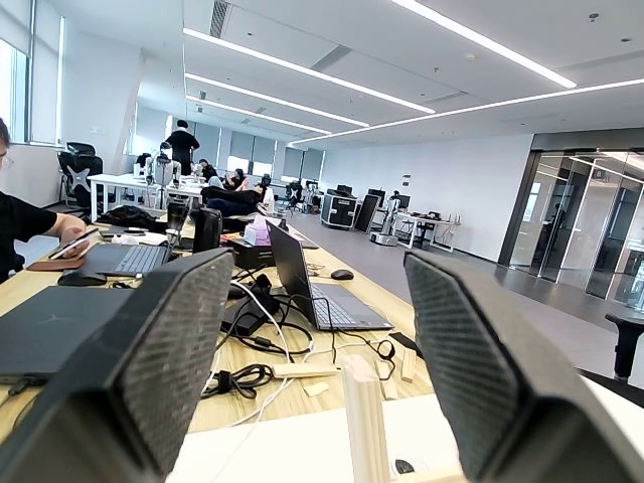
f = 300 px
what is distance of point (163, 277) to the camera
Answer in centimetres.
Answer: 6.9 centimetres, roughly.
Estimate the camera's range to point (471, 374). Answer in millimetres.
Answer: Estimated at 62 millimetres.
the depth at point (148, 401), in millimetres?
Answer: Roughly 57 millimetres from the viewpoint.
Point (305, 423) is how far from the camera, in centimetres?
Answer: 48.3 centimetres.
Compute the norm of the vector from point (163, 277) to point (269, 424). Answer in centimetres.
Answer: They're about 48.1 centimetres apart.
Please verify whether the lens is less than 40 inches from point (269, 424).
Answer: Yes.
